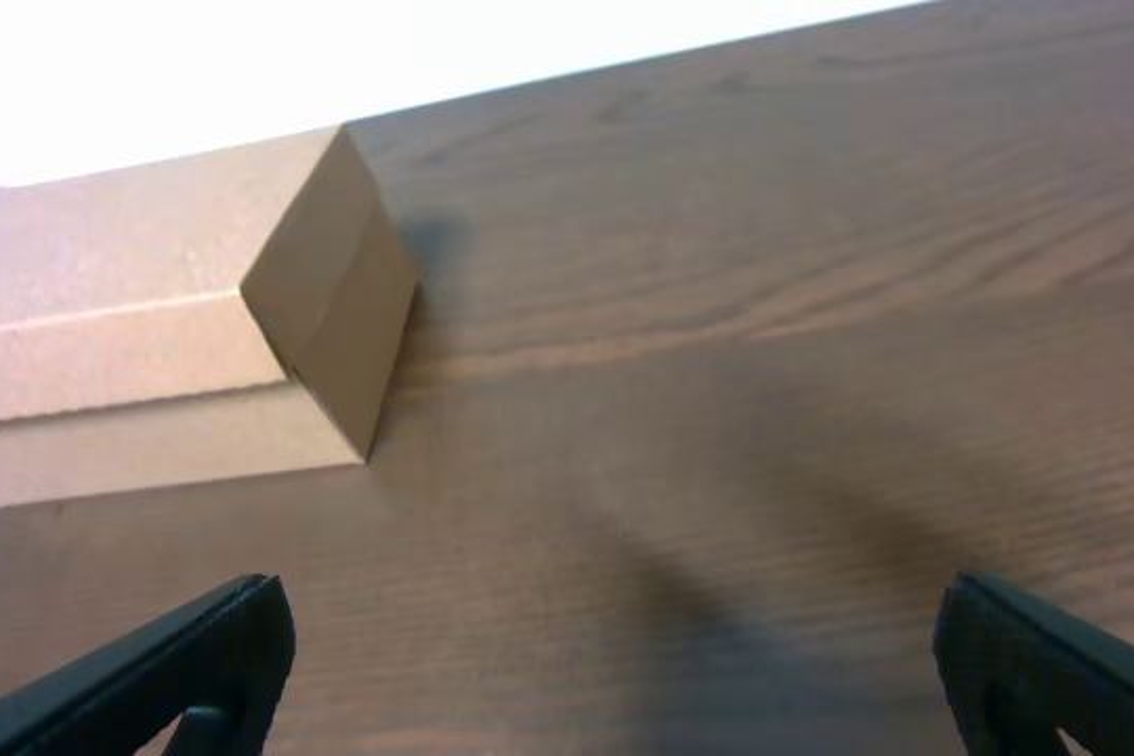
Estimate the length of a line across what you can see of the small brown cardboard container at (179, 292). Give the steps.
Physical span: about 15.1 cm
Edge pixels: (155, 164), (193, 479)
Span in pixels = sqrt((193 - 155)^2 + (479 - 164)^2) = 317 px
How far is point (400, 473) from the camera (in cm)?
30.1
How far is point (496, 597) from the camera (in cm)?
25.1
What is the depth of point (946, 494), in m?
0.247
